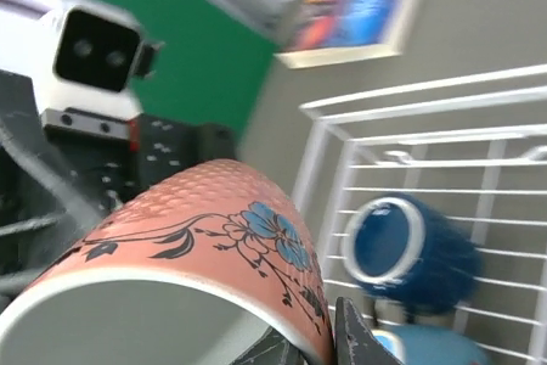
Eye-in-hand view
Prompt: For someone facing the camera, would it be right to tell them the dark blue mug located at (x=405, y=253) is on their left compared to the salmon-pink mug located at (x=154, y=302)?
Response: yes

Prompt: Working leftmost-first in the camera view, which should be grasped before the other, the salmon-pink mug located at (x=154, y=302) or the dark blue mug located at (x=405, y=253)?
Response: the salmon-pink mug

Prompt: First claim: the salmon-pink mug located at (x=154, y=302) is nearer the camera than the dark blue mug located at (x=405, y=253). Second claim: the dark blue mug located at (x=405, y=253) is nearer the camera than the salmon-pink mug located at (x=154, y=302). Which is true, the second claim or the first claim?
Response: the first claim

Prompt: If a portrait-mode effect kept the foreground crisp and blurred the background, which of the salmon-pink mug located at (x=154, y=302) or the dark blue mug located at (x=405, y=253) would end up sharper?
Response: the salmon-pink mug

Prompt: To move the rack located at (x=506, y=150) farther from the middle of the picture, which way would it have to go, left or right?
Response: right

